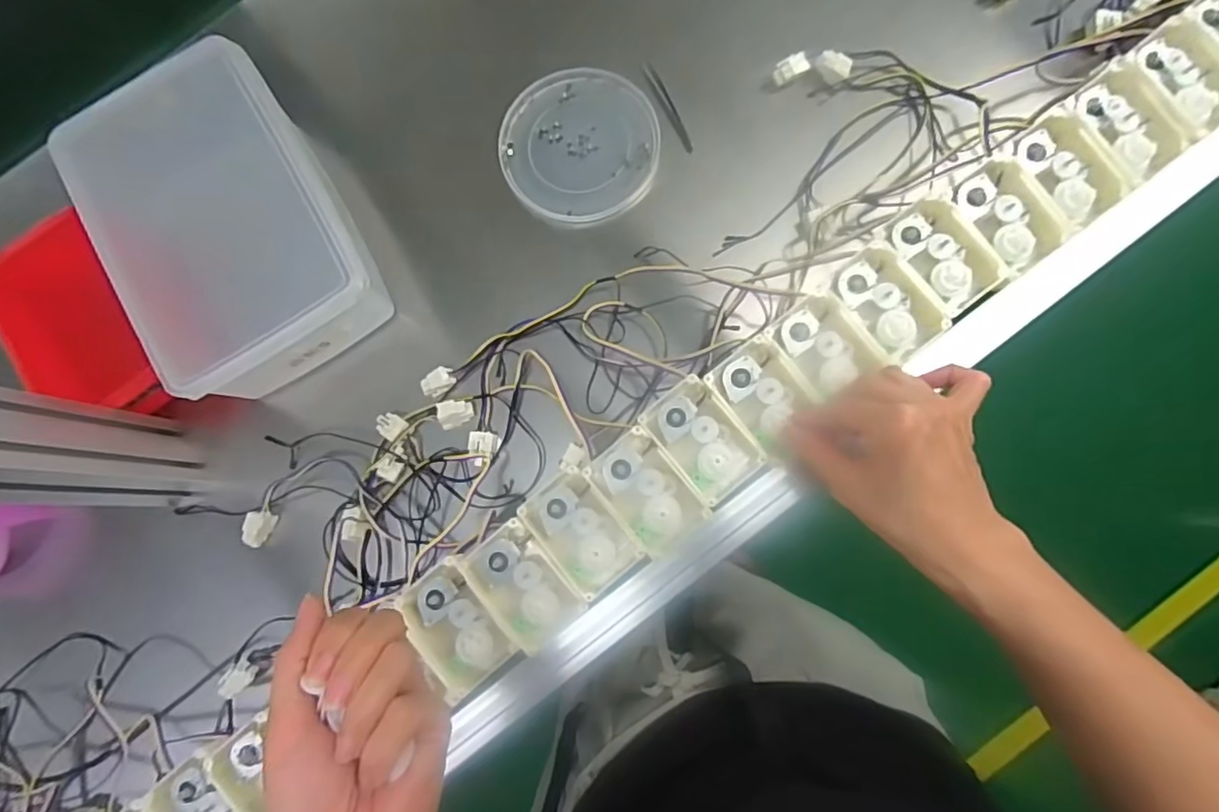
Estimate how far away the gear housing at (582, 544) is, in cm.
40.0
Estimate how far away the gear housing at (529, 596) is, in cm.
39.5
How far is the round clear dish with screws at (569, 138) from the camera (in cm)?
60.8
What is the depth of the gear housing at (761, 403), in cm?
40.9
